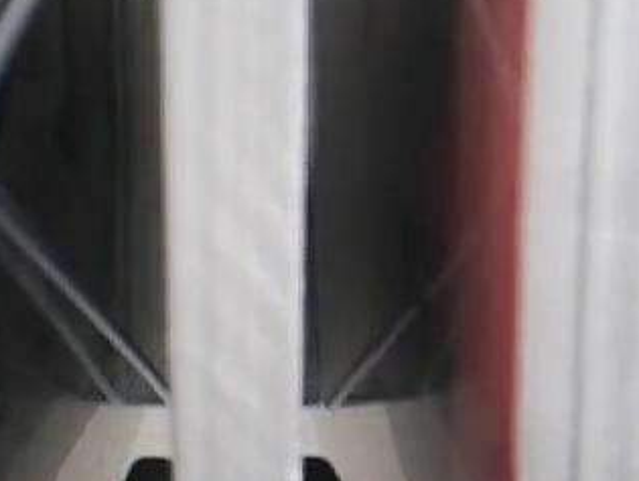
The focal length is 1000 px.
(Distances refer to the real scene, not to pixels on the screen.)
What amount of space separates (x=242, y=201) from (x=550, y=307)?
2.6cm

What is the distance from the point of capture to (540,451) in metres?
0.085

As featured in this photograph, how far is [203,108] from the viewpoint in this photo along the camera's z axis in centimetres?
7.9

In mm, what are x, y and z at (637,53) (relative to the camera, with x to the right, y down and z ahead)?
(24, -14, 80)

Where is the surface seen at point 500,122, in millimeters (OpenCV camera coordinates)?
(16, -10, 89)

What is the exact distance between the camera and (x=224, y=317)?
8.2 centimetres

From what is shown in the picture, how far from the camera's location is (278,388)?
0.084 m

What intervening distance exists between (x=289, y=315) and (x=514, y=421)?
0.068 feet

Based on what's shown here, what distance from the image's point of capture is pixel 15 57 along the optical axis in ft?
0.419

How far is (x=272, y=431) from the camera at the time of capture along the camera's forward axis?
0.084 meters

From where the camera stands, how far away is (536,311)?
8.3cm

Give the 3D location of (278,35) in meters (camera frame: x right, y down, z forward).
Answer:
(-0.003, -0.016, 0.078)

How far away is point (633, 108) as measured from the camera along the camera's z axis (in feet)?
0.266

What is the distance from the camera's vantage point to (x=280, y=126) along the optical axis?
80 mm
